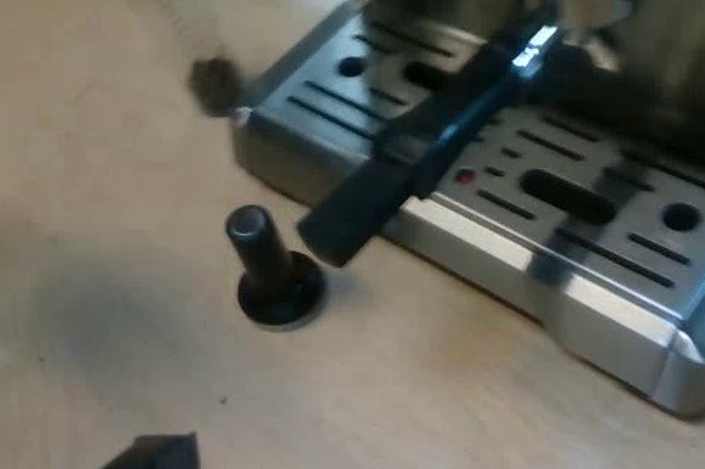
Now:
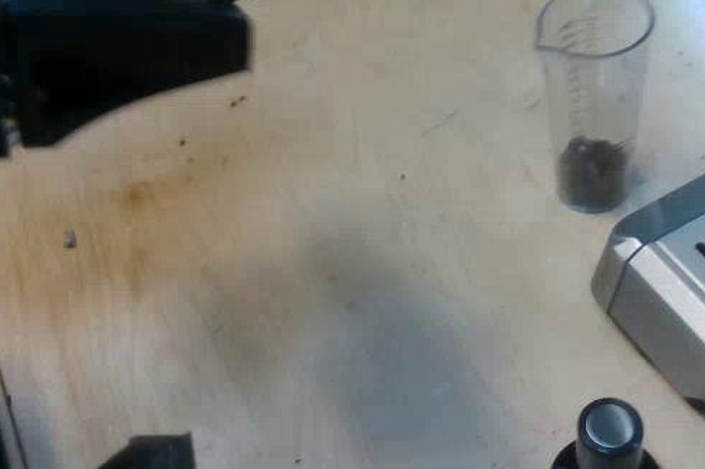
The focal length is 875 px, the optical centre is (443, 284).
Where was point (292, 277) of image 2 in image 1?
out of view
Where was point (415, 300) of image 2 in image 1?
[105, 220]
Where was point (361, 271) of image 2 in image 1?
[53, 215]
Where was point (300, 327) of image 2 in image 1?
[15, 271]
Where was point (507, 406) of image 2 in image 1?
[198, 265]
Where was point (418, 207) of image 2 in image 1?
[88, 155]
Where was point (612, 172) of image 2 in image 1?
[230, 80]
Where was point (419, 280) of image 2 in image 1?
[104, 205]
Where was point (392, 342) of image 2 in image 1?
[95, 255]
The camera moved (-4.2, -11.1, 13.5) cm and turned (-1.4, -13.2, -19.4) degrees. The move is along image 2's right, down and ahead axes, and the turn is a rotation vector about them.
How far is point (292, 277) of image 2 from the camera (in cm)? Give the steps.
Same point in image 1: out of view, so can't triangulate
Estimated depth: about 48.1 cm
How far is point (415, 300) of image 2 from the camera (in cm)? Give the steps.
Same point in image 1: (105, 220)
Lens distortion: small
With the camera's turn undone = (105, 220) rotated by (1.4, 13.2, 19.4) degrees = (358, 132)
Parallax in y = 132 - 300 = -168 px
Pixels from centre = 132 - 284 = -152 px
Depth = (focal length * move down - pixels from centre * move ahead) / parallax = (875 * (-11.1) - (-152) * 13.5) / (-168) = (-9712.5 - (-2052)) / (-168) = -7660.5 / (-168) = 45.6 cm
